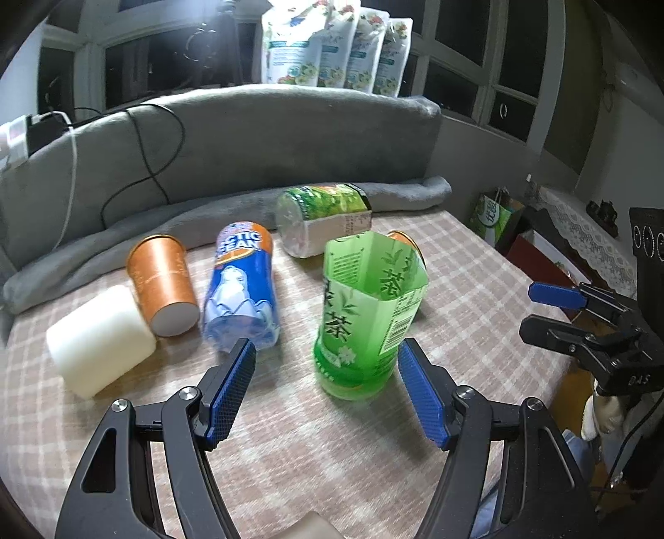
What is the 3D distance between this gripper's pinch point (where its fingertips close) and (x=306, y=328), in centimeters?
12.1

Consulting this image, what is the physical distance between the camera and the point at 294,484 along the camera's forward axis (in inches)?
5.44

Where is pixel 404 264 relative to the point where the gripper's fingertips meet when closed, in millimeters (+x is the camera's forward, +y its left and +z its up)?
(34, -51, 42)

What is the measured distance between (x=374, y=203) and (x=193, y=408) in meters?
0.396

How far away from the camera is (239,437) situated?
16.1cm

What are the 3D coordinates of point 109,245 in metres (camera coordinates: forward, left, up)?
(0.251, 0.295, 0.041)

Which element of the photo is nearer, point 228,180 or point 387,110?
point 228,180

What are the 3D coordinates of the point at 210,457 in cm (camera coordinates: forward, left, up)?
(14.2, 8.9, -13.9)

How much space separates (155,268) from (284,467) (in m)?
0.204

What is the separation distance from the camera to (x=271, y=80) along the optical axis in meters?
0.361

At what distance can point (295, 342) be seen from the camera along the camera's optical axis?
0.772 ft

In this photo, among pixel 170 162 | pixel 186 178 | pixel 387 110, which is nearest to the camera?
pixel 170 162

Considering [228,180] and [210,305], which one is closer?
[210,305]

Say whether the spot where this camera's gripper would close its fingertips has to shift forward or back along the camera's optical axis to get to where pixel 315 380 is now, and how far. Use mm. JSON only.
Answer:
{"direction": "forward", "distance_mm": 78}

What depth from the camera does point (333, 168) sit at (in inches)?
15.62

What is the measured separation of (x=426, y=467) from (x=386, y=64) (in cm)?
66.8

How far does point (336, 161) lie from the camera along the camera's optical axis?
0.390 m

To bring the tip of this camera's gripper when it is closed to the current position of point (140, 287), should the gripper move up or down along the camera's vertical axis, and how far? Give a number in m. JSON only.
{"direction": "up", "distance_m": 0.023}

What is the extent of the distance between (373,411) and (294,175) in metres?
0.337

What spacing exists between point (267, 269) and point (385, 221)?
0.845ft

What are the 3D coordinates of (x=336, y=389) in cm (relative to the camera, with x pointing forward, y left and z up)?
(18.0, -0.7, -8.6)

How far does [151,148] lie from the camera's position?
0.777ft

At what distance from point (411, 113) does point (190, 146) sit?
373 mm

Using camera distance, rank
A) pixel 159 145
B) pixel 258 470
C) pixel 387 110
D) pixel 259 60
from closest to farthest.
pixel 258 470 → pixel 159 145 → pixel 387 110 → pixel 259 60

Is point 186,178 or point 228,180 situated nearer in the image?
point 186,178

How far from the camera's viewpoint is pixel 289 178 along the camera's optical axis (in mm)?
372

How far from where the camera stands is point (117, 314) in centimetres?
15.3
